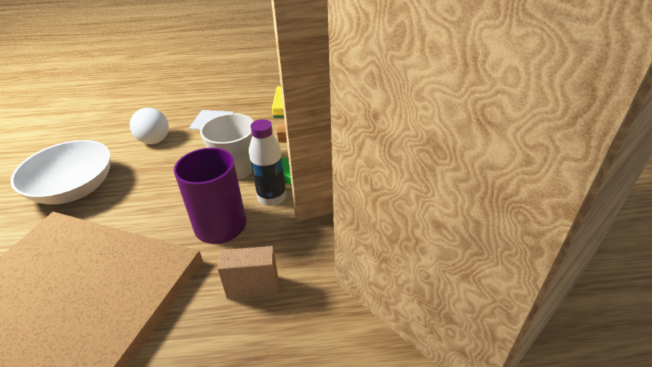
Distance between the bowl at column 62, row 172 and the bottle at column 266, row 164 please Approximately 39 cm.
How much more distant than the box at column 248, row 272 is the bottle at column 266, row 164? Roughly 11 cm.
Does the bowl at column 62, row 172 lie farther from the camera than the mug at column 212, row 197? Yes
What's the distance from my viewpoint to the point at column 324, row 28? About 46 cm.
